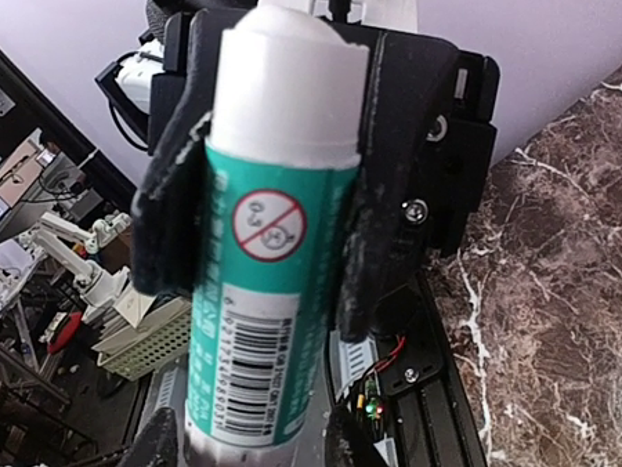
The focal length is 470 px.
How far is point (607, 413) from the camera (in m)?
0.260
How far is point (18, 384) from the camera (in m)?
2.865
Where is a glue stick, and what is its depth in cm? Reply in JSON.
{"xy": [282, 144], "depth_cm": 6.1}
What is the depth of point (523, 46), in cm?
54.5
